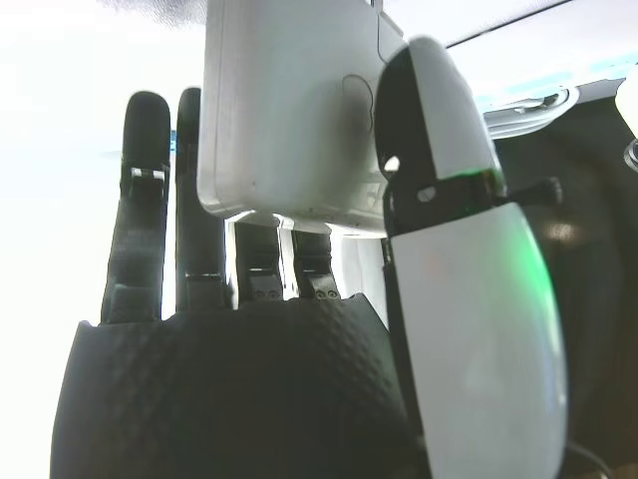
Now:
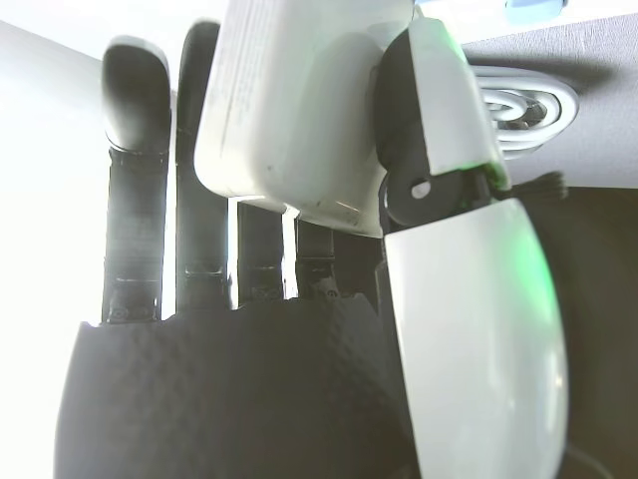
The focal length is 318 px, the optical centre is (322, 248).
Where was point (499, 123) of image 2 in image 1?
[525, 109]
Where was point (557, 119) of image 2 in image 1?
[567, 99]
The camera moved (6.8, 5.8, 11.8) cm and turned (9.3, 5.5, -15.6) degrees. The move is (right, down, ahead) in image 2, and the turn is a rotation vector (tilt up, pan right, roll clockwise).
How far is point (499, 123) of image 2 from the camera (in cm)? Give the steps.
Same point in image 1: (525, 109)
Lens distortion: too large to triangulate
Depth by eye: about 22.0 cm
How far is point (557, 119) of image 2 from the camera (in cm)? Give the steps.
Same point in image 1: (567, 99)
Lens distortion: too large to triangulate
Depth by eye: about 20.5 cm
